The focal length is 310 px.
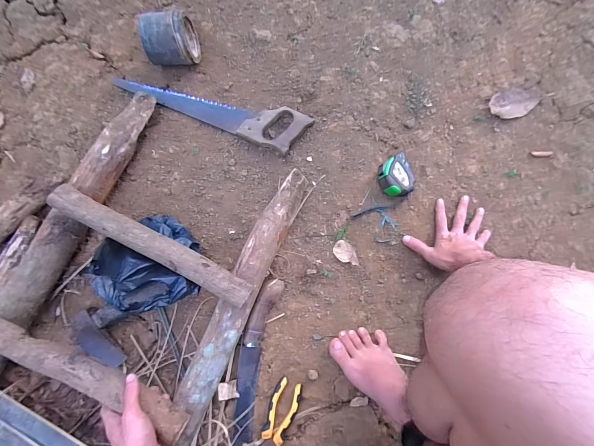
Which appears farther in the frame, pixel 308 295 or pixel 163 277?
pixel 308 295

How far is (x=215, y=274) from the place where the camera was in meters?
0.502

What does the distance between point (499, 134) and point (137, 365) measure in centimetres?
87.1

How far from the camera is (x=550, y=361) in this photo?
0.119m

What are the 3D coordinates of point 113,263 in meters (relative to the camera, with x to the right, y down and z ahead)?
(-0.303, 0.067, 0.509)

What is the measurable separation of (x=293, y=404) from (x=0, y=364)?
52.4cm

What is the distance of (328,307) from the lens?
608mm

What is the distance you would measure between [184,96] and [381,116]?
0.419 meters

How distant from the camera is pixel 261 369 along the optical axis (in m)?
0.579

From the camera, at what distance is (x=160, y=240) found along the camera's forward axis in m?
0.517

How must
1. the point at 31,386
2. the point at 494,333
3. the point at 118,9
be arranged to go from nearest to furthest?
1. the point at 494,333
2. the point at 31,386
3. the point at 118,9

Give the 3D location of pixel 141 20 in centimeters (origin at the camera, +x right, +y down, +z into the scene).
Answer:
(-29.4, -38.2, 58.2)

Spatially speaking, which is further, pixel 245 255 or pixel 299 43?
pixel 299 43

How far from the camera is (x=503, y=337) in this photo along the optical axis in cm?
13.3

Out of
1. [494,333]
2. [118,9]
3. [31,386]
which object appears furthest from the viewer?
[118,9]

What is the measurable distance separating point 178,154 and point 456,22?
676mm

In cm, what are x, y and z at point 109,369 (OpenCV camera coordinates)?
(-30.4, 23.7, 49.8)

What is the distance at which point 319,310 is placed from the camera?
1.991 feet

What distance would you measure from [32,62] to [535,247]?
112.8cm

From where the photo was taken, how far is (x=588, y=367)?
11.4cm

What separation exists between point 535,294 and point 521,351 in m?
0.027

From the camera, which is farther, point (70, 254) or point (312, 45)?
point (312, 45)

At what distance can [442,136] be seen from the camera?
66.4 cm
